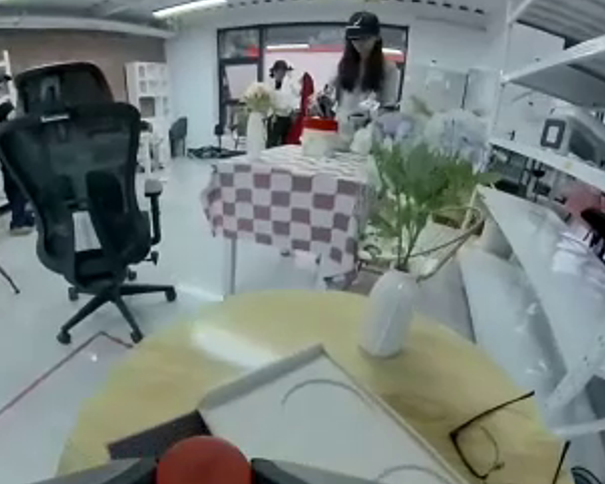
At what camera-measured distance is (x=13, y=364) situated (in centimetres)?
89.4

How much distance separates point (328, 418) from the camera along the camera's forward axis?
0.748 ft

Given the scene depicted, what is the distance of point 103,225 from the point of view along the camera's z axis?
98.7 centimetres

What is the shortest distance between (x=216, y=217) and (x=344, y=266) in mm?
653

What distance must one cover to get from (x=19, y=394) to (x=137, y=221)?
91.9 centimetres

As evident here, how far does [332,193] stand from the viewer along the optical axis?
1.207 m

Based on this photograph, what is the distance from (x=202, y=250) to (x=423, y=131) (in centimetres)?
209.6

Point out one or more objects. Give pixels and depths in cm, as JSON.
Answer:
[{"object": "box", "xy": [338, 412], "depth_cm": 23.5}]

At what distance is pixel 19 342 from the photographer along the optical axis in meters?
1.017

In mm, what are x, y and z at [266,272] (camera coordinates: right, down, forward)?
(-237, 200, 2043)

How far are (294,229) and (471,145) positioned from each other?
103.5 cm

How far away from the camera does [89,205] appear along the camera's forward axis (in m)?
0.945

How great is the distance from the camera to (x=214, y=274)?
1928mm

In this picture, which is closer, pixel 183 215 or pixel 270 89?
pixel 270 89

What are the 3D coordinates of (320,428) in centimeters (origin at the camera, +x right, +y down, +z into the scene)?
(2.2, 14.6, 21.8)

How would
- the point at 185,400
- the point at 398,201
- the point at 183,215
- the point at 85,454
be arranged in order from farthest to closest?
the point at 183,215, the point at 398,201, the point at 185,400, the point at 85,454

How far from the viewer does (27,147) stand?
74.7 centimetres

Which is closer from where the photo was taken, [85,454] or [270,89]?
[85,454]
